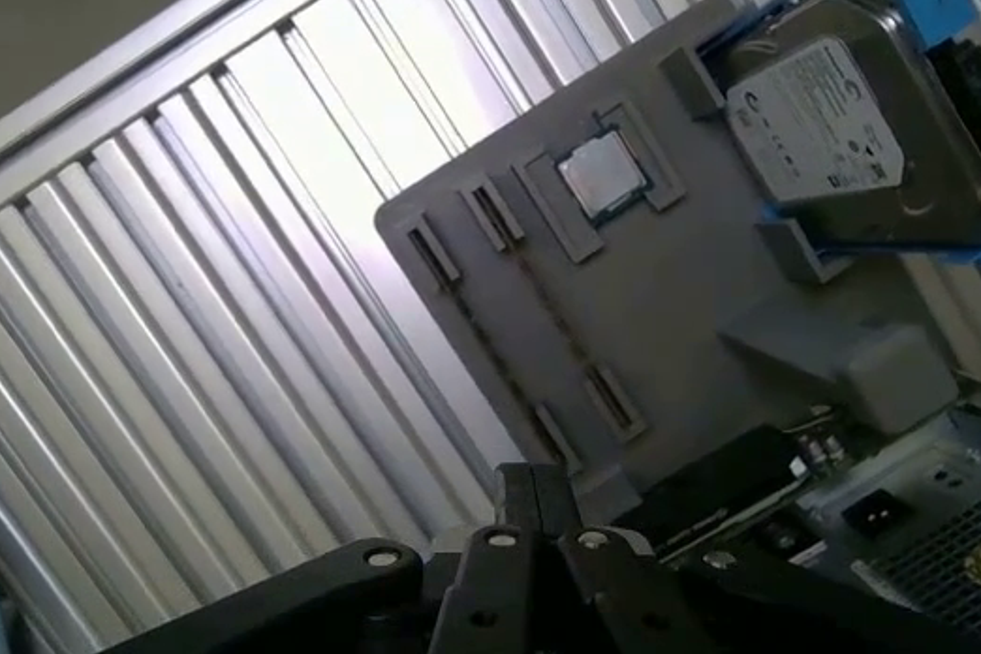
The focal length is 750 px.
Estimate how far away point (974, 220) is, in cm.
23.7
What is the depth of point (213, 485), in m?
0.380
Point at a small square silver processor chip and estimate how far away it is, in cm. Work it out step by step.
Location: (602, 173)
Edge pixels: (585, 145), (621, 206)
Size in pixels = sqrt((621 - 585)^2 + (206 - 145)^2) = 71 px
True size: about 3.4 cm
Depth = focal length * true size / size in pixels = 750 * 3.4 / 71 = 35.9 cm
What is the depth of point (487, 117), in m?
0.365
